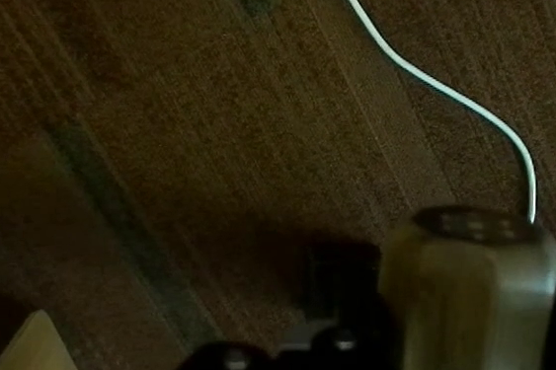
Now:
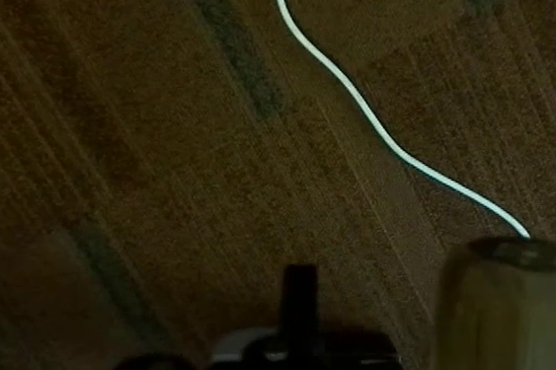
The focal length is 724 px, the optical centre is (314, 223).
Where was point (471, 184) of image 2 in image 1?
[466, 90]
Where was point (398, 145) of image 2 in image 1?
[391, 47]
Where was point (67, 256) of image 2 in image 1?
[49, 160]
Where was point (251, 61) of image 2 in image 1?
out of view
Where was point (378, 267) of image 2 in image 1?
[369, 176]
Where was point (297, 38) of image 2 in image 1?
out of view
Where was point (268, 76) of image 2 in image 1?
out of view
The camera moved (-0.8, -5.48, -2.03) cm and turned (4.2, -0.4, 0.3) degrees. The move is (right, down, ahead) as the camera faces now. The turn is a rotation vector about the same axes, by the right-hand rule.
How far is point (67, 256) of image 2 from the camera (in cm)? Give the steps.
Same point in image 1: (49, 160)
Lens distortion: small
With the camera's turn undone = (49, 160) rotated by (-4.2, 0.4, -0.3) degrees = (55, 215)
Shift in y = 215 - 256 = -41 px
Pixels from centre = 215 - 223 = -8 px
Depth = (focal length · move down - pixels from centre · move ahead) / shift = (724 · (-5.48) - (-8) · (-2.03)) / (-41) = (-3967.52 - 16.24) / (-41) = -3983.76 / (-41) = 97.2 cm
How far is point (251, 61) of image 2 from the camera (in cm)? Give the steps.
Same point in image 1: out of view, so can't triangulate
Depth ≈ 94.8 cm
